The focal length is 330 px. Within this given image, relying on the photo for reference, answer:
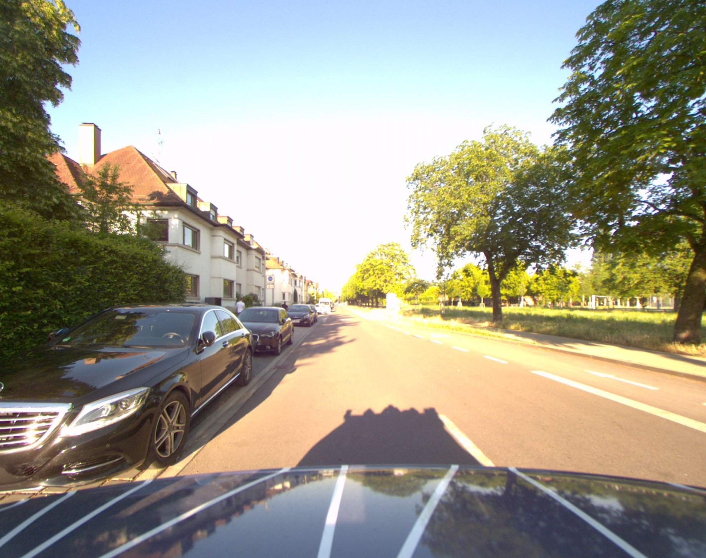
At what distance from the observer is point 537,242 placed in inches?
666

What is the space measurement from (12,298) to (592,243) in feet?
43.2

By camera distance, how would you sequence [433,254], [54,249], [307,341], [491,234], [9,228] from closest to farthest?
[9,228] → [54,249] → [307,341] → [491,234] → [433,254]

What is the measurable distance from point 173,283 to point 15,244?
19.0ft

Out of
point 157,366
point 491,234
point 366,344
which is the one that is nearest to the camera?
point 157,366

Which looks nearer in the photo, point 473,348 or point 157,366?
point 157,366

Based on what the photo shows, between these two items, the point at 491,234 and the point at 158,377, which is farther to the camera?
the point at 491,234

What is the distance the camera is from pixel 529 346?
1036 cm

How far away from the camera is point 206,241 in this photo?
22.5 metres

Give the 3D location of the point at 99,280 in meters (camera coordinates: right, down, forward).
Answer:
(-6.17, 0.05, 7.77)

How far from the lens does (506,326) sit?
1675 cm

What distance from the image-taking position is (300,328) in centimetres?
2016

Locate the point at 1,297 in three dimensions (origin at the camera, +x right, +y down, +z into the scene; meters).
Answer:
(-6.08, 0.32, 5.46)

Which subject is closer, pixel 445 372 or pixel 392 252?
pixel 445 372

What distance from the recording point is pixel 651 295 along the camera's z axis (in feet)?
106

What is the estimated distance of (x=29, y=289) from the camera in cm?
599

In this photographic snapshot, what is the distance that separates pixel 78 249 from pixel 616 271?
42.4 meters

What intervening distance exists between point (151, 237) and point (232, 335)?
10.4 meters

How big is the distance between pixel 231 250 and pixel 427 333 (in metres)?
17.8

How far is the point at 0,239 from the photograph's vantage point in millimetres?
5346

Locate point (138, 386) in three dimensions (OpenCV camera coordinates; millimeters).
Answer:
(-1915, 965, 2799)

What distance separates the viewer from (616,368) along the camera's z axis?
7244mm

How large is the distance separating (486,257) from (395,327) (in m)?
6.75
